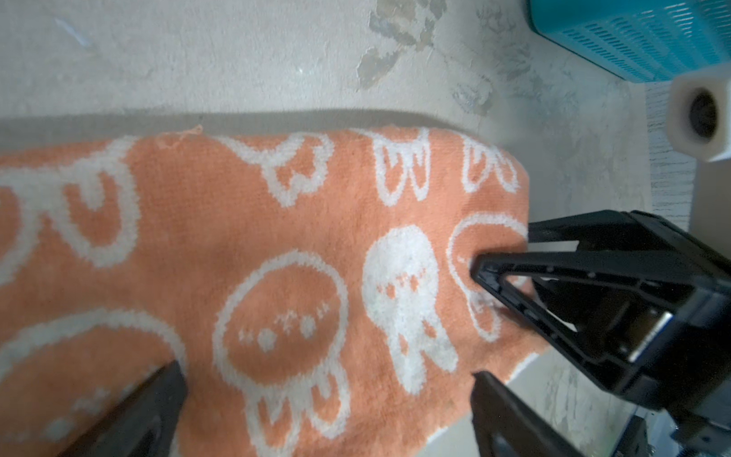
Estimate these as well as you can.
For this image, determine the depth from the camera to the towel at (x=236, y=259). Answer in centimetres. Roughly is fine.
9 centimetres

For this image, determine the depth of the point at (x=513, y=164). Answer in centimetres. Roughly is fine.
18 centimetres

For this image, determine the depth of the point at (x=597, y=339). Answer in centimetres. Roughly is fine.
17 centimetres

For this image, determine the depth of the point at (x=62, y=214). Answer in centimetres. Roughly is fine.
7 centimetres

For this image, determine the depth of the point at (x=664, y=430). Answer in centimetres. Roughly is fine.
51 centimetres

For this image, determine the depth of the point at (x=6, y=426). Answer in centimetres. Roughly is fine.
6 centimetres

